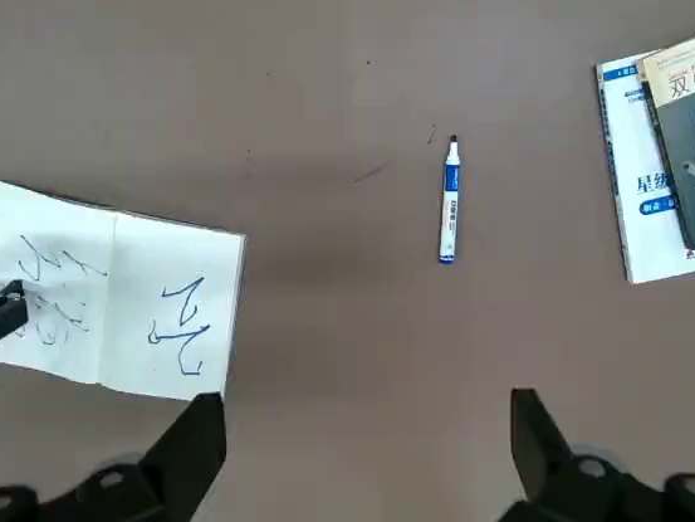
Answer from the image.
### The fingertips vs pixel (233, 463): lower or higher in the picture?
higher

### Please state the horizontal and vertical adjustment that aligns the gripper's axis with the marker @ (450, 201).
62 millimeters to the right and 34 millimeters up

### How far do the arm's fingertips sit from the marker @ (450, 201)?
370 millimeters

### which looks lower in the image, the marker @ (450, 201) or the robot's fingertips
the robot's fingertips

